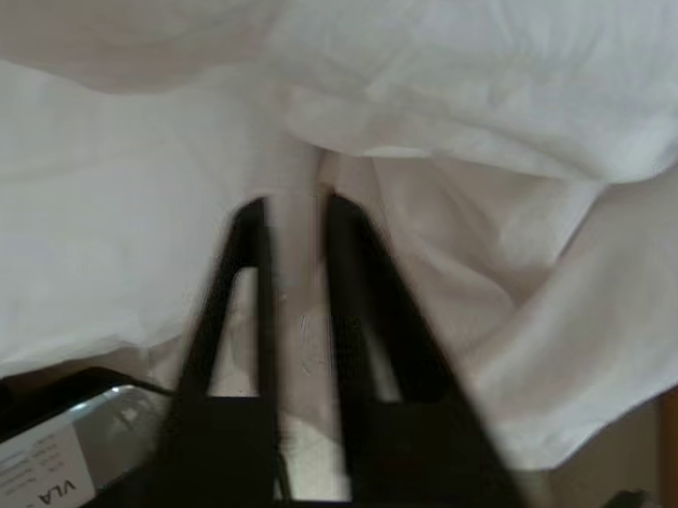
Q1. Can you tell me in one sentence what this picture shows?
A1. A dark two-fingered gripper reaches toward rumpled white fabric, with a clear, dark-edged object bearing a printed white label at the lower left.

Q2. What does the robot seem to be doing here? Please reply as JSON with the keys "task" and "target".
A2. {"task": "apparently grasping or arranging cloth", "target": "white fabric"}

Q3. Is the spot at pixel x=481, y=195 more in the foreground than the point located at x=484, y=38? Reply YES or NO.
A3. NO

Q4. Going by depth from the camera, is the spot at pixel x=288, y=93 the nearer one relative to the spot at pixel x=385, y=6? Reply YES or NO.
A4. NO

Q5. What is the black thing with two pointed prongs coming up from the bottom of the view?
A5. A gripper's fingers

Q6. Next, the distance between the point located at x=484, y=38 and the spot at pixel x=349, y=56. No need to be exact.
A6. 3 cm

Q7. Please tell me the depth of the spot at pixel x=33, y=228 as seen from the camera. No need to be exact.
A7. 20 cm

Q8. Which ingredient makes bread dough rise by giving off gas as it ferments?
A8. Yeast

